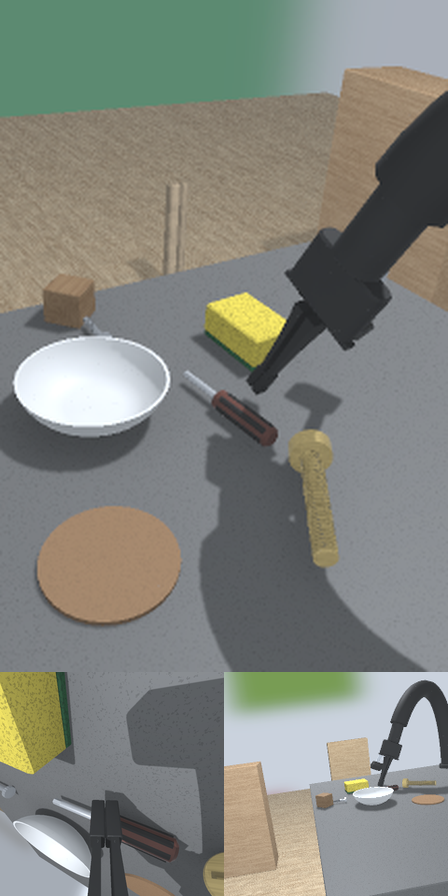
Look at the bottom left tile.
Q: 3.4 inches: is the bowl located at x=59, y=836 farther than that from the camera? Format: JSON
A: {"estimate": true}
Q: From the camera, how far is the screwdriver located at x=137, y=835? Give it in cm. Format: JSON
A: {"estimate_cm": 11.6}
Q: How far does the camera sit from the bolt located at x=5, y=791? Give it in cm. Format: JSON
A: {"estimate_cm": 18.5}
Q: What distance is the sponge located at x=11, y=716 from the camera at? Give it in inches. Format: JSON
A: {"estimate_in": 2.0}
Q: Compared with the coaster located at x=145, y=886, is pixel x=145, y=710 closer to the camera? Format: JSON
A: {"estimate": true}
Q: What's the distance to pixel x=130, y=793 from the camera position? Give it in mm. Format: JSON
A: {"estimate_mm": 110}
